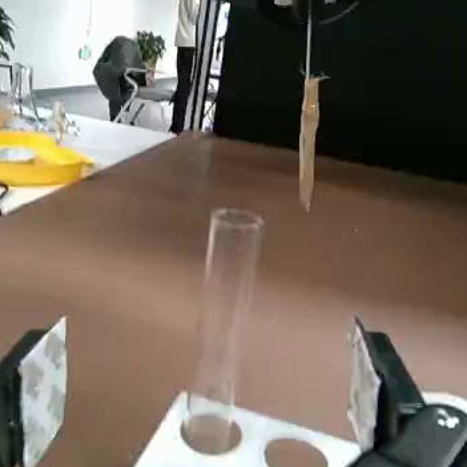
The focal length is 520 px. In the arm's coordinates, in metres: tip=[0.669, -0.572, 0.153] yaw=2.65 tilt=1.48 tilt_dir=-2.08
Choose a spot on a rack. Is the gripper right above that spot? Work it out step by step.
Rack: pixel (254, 453)
Where the gripper would land: below the image
Gap right in the image ≈ 0.022 m
Gap up in the image ≈ 0.015 m
Image right, in the arm's axes = (cos(yaw), sin(yaw)) = (cos(2.65), sin(2.65)) = (-0.882, 0.472)
Image up, in the arm's axes = (-sin(yaw), cos(yaw)) = (-0.472, -0.882)
Move = gap right × image right + gap up × image up = 0.022 × (-0.882, 0.472) + 0.015 × (-0.472, -0.882) = (-0.026, -0.003) m
Target = tip + move = (0.669, -0.572) + (-0.026, -0.003) = (0.643, -0.575) m
Distance to move = √((-0.026)² + (-0.003)²) = 0.026 m
Lined up (within 0.02 m)? 0.026 ≥ 0.02, so no
